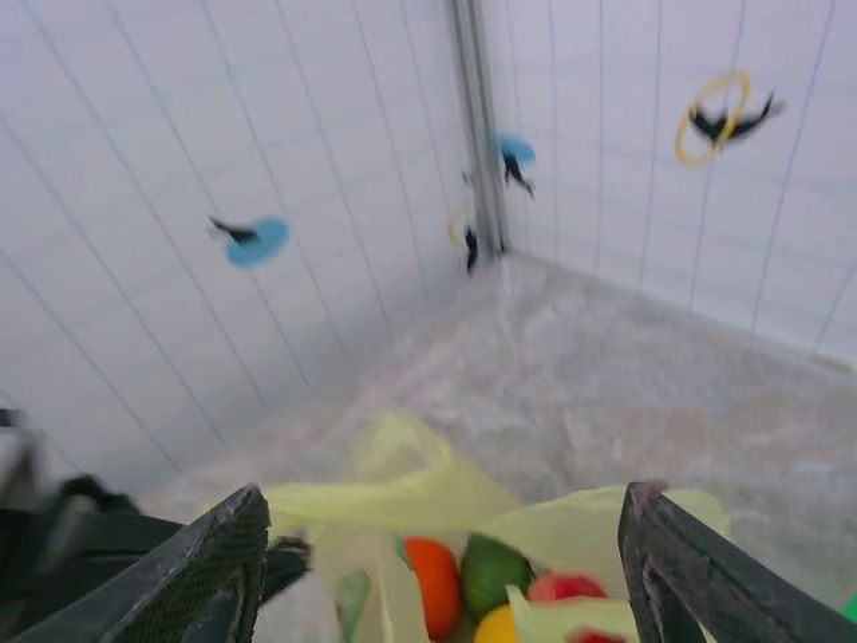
Which is the farther of the yellow lemon at (498,619) and the orange fruit at (433,561) from the gripper's fingertips?

orange fruit

gripper close to the red-and-yellow strawberry-like fruit at (552,588): should it move right or left to line up?

right

camera frame: the location of the green fruit at (492,565) relative to the red-and-yellow strawberry-like fruit at (552,588), as left/right, up/down, forward/back distances? (Unit: metres) Count right and up and forward as positive.

[-0.038, 0.000, 0.034]

